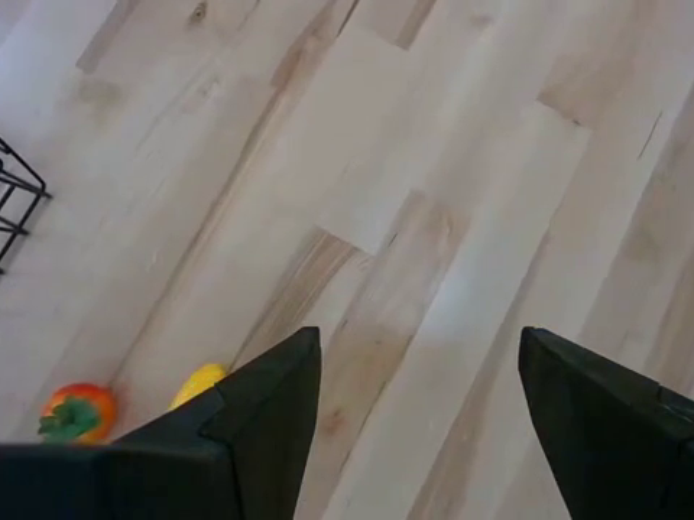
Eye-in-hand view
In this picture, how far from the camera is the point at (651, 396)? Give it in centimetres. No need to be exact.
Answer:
7 cm
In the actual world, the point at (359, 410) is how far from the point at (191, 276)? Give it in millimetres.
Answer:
127 mm
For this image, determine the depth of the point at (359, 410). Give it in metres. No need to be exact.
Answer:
0.27 m
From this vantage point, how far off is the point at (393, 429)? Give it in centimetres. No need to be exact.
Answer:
27 cm
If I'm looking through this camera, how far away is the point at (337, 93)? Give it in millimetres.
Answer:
299 mm
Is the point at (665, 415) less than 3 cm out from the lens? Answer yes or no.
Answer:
no
